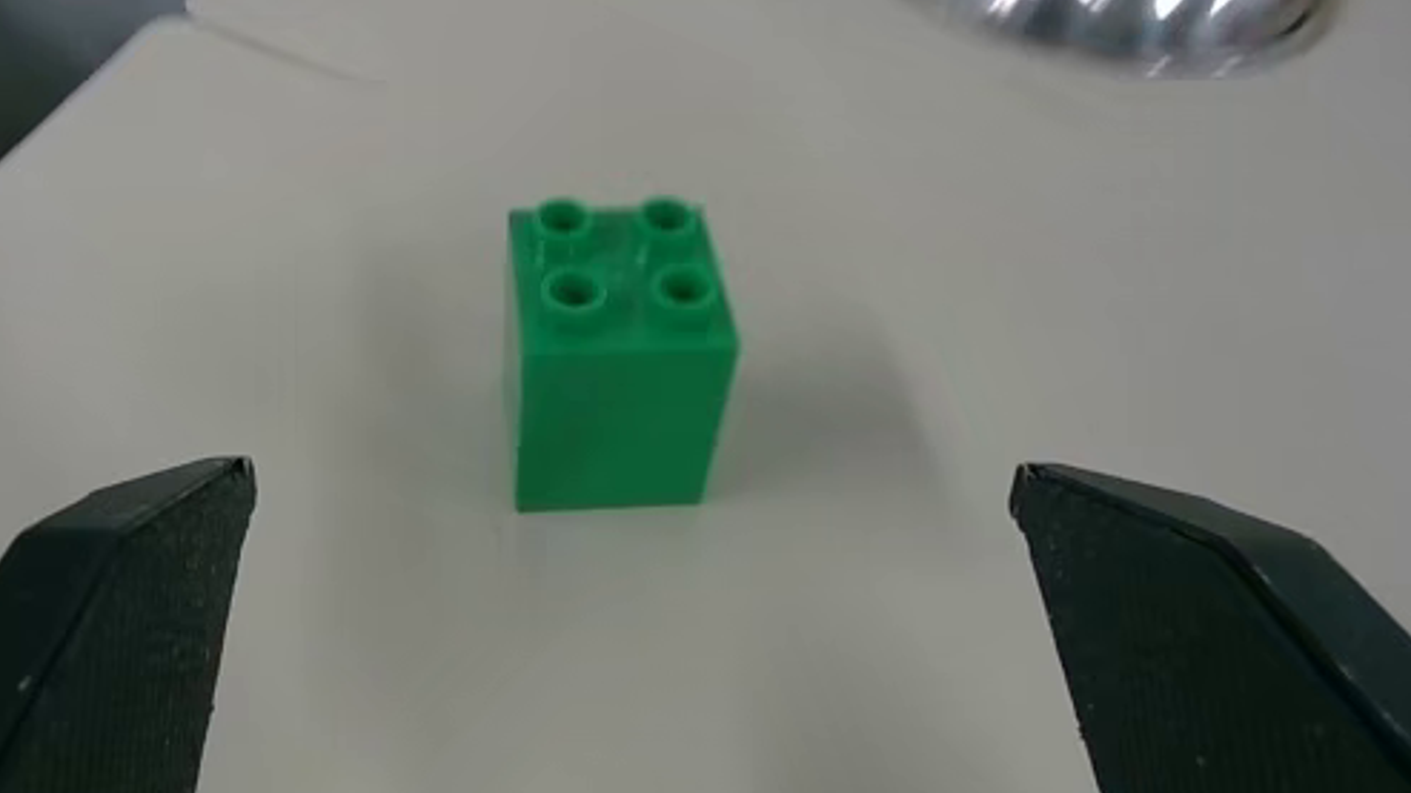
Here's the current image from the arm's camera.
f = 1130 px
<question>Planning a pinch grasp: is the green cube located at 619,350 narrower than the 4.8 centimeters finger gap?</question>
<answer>Yes.</answer>
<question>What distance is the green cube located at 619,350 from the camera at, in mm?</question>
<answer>160 millimeters.</answer>
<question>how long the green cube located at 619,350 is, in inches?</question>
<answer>1.9 inches.</answer>
